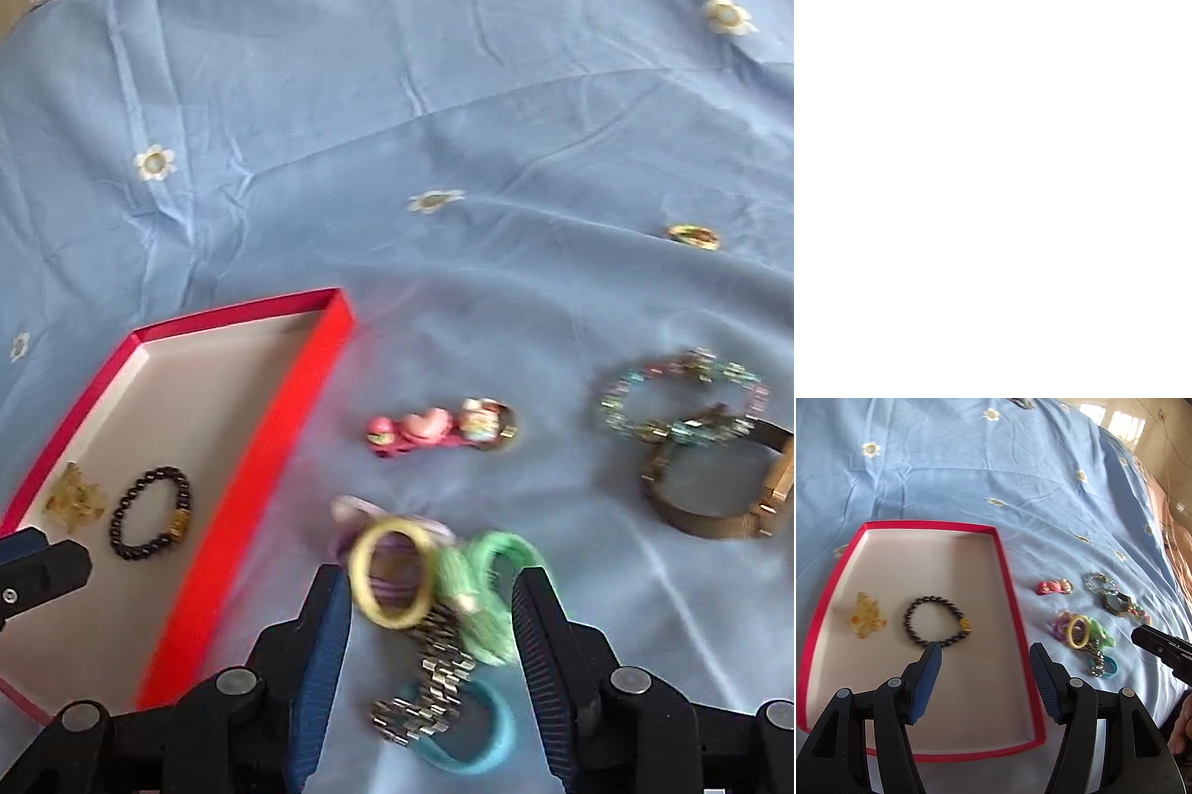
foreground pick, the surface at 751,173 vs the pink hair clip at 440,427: pink hair clip at 440,427
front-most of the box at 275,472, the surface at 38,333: box at 275,472
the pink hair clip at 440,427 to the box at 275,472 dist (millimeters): 85
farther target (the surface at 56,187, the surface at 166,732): surface at 56,187
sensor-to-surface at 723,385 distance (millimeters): 199
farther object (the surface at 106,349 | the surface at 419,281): surface at 106,349
